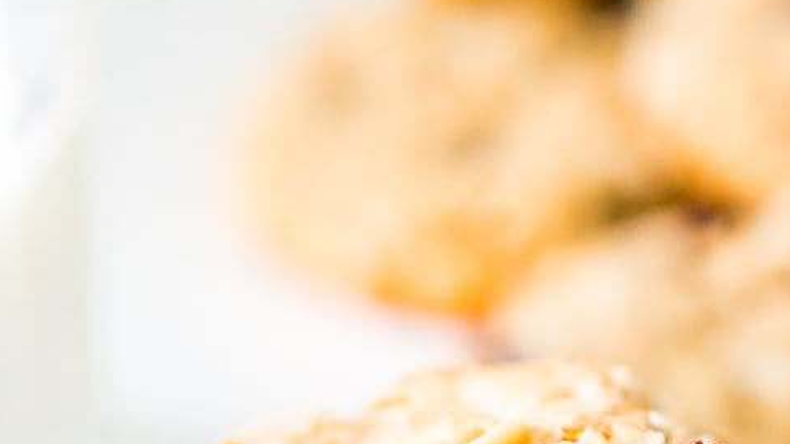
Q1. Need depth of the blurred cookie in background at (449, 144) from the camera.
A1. Seen from the camera, the blurred cookie in background at (449, 144) lies at a depth of 447 mm.

